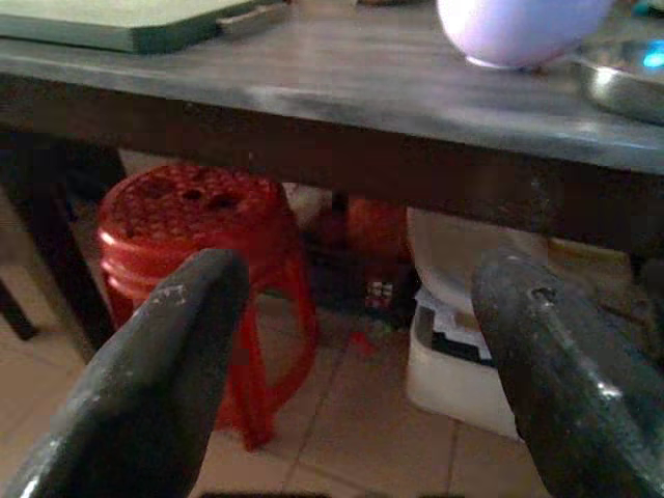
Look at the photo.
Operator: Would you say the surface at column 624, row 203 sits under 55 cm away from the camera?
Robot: Yep.
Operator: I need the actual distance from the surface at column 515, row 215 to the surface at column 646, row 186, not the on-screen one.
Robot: 77 mm.
